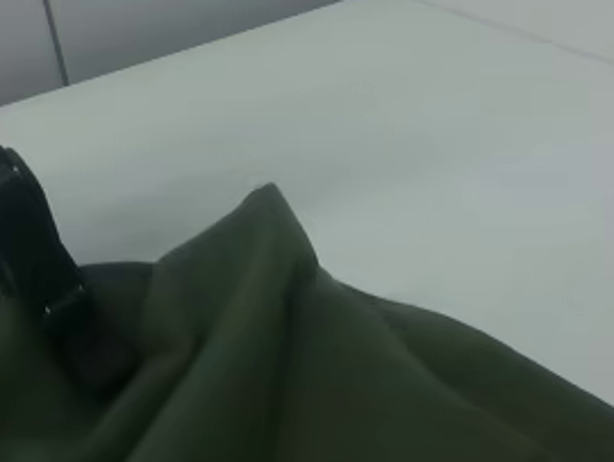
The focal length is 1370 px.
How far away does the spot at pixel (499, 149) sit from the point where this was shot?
Around 64.7 centimetres.
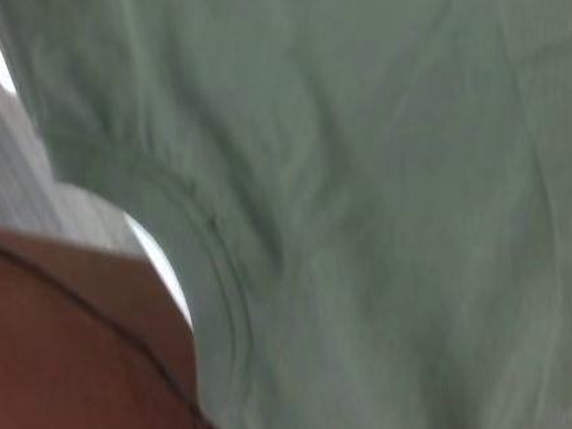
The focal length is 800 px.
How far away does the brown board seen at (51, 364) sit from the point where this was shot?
Around 100.9 centimetres.
